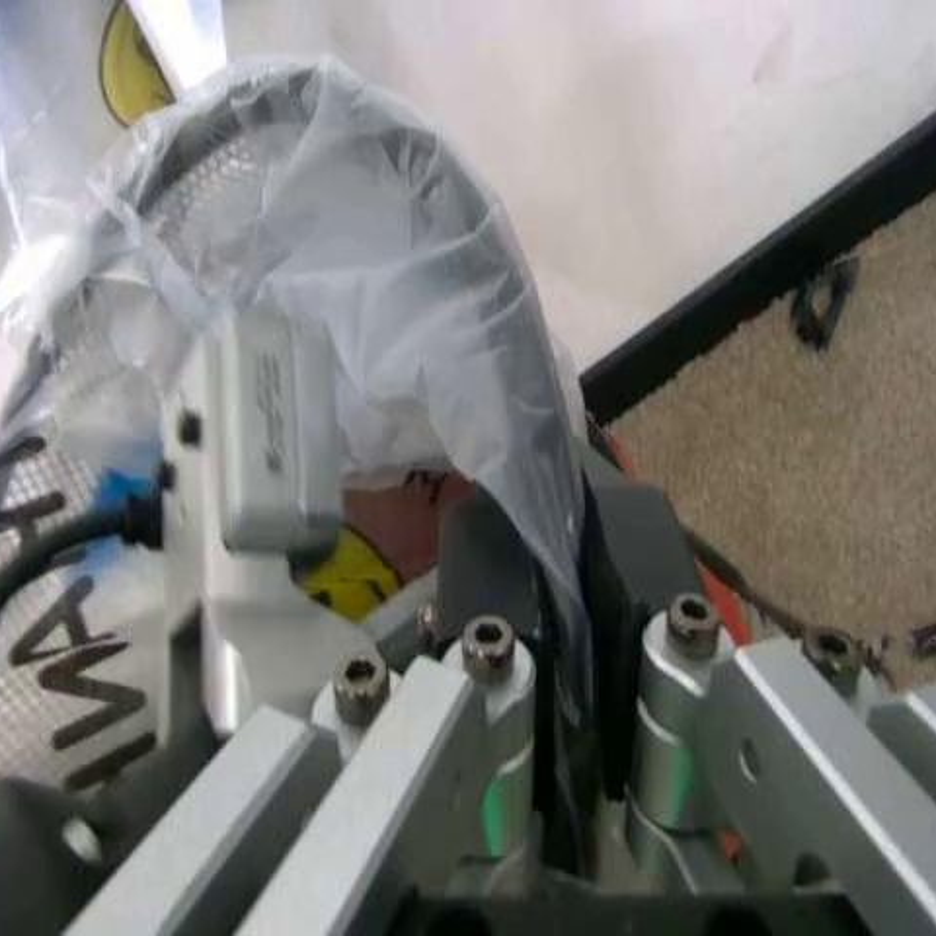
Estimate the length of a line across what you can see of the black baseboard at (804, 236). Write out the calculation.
True size ≈ 4.5 cm
Endpoints: (792, 219), (825, 263)
Size in pixels = √((825 − 792)² + (263 − 219)²) = 55 px
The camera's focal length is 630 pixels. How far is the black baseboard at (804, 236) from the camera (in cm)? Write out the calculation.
Distance from the camera = focal length × true size ÷ size in pixels = 630 × 4.5 ÷ 55 = 51.5 cm
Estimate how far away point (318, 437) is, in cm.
12.6
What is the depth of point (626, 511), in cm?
10.9
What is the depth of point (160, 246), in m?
0.149
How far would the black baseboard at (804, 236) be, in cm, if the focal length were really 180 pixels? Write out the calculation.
Distance from the camera = focal length × true size ÷ size in pixels = 180 × 4.5 ÷ 55 = 14.7 cm
